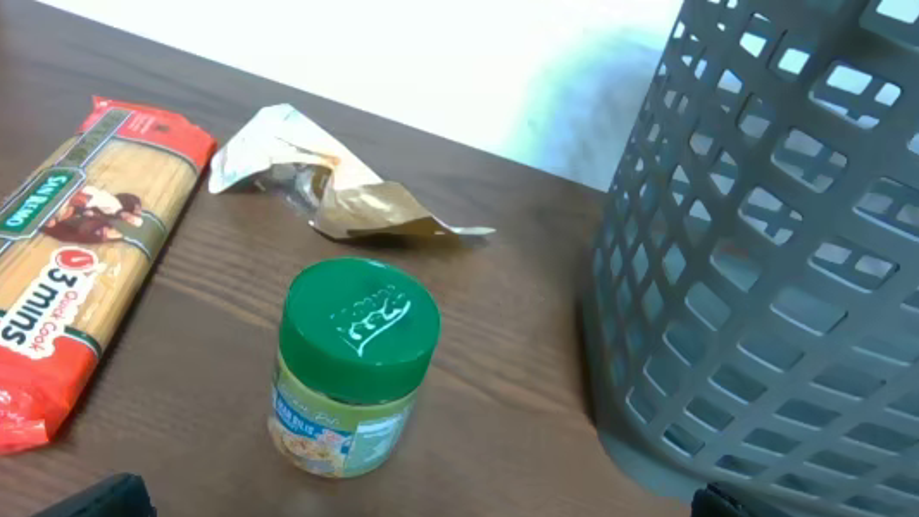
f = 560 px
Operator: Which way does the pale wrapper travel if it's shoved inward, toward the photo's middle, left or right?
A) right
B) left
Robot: A
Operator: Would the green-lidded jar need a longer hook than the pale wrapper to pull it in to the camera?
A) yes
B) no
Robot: B
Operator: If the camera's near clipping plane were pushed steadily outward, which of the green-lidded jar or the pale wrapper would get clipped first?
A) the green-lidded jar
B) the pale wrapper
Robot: A
